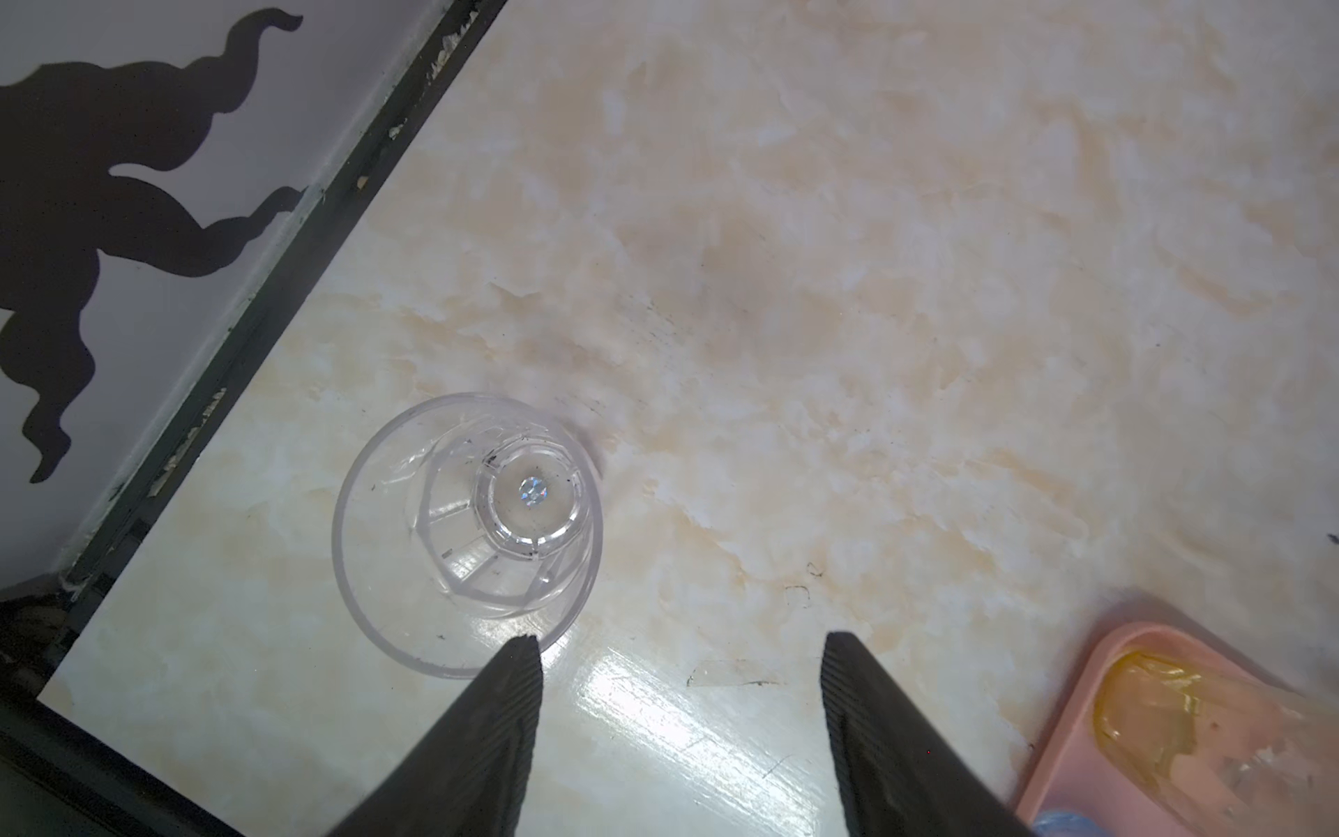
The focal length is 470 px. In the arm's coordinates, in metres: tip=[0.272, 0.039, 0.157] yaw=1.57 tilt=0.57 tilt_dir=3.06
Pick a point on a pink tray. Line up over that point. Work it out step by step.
Pink tray: pixel (1076, 782)
Where the gripper would land: (657, 536)
Error right in the image: about 0.215 m
Error up in the image: about -0.119 m
Image right, in the arm's axes = (cos(yaw), sin(yaw)) = (cos(1.57), sin(1.57)) = (0.001, 1.000)
Image up, in the arm's axes = (-sin(yaw), cos(yaw)) = (-1.000, 0.001)
Move = error right * image right + error up * image up = 0.215 * (0.001, 1.000) + (-0.119) * (-1.000, 0.001) = (0.119, 0.215) m
Target = tip + move = (0.272, 0.039) + (0.119, 0.215) = (0.391, 0.254) m
Length of the move = sqrt(0.119^2 + 0.215^2) = 0.246 m
Lined up before the move (within 0.02 m)? 0.246 >= 0.02, so no
